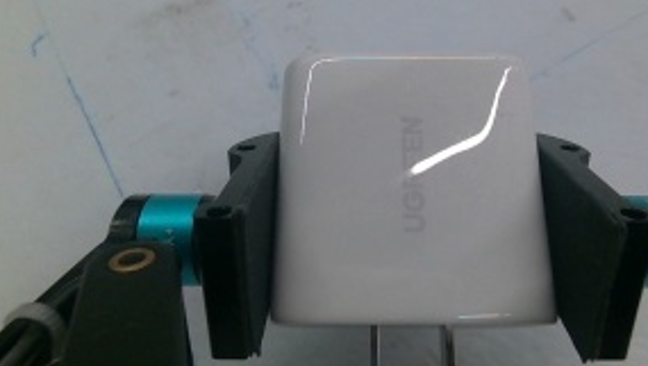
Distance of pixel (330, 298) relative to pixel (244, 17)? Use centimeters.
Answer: Around 11.5 centimeters.
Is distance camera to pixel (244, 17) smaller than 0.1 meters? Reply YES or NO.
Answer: NO.
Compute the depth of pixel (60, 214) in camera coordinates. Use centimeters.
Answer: Around 14.3 centimeters.
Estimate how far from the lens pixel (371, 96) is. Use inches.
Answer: Around 3.2 inches.
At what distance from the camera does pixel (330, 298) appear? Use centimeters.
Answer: Around 7.3 centimeters.
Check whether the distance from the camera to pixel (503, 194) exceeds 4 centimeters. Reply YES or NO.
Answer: YES.
